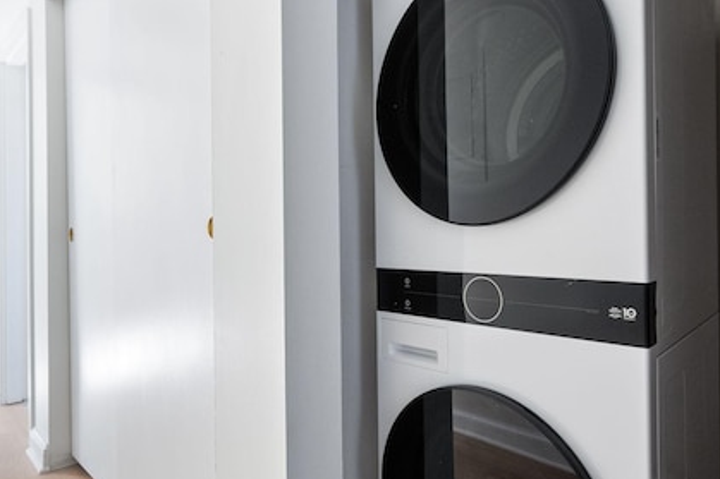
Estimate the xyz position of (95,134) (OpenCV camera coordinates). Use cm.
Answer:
(-95, -38, 189)

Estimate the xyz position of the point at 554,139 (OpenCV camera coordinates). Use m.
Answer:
(0.30, -0.15, 0.71)

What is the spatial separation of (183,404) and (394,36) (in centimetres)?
103

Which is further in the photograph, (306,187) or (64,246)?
(64,246)

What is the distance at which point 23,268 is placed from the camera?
302 cm

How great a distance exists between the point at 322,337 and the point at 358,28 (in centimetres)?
67

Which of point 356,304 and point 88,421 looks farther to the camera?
point 88,421

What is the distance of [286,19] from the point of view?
2.56ft

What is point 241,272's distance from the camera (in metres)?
0.88

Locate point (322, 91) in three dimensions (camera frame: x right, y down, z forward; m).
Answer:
(-0.06, -0.25, 0.84)

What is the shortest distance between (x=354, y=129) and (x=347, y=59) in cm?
15

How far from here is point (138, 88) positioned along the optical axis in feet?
4.90

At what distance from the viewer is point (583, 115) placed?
2.21 feet

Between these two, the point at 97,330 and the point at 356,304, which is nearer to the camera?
the point at 356,304

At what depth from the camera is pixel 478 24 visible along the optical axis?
82cm

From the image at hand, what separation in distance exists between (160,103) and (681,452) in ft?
4.70

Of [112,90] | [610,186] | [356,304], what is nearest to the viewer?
[610,186]

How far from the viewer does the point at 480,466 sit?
830 mm

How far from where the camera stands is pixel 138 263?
1514 millimetres

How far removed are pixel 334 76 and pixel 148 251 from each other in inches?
34.5

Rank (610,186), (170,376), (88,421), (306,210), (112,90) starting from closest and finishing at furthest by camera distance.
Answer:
(610,186) < (306,210) < (170,376) < (112,90) < (88,421)

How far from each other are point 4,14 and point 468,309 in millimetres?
2844

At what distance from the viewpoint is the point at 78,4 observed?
2.02 metres
